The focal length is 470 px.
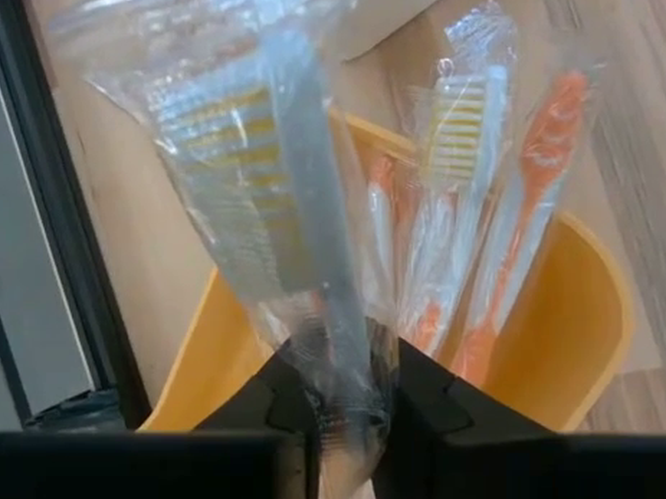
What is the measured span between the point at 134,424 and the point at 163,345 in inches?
1.91

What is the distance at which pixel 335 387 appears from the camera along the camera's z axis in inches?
2.87

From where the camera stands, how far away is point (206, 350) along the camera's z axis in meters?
0.222

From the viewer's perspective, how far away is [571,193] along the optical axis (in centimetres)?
20.0

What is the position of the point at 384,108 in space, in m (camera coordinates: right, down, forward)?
(0.024, -0.066, 0.221)

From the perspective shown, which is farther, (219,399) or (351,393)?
(219,399)

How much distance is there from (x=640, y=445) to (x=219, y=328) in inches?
8.06

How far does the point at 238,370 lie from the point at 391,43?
0.183 m

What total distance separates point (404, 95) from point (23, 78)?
0.756ft

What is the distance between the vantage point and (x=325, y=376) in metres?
0.072

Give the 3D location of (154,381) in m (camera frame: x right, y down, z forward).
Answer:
(-0.110, 0.082, 0.279)

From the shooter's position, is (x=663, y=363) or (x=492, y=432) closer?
(x=492, y=432)

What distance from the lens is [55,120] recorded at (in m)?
0.281

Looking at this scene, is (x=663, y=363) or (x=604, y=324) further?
(x=663, y=363)

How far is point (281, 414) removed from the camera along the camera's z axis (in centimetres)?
6.0

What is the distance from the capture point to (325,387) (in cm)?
7.3

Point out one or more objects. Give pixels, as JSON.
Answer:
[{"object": "toothbrush", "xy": [298, 266]}]

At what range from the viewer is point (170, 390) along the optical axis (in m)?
0.210
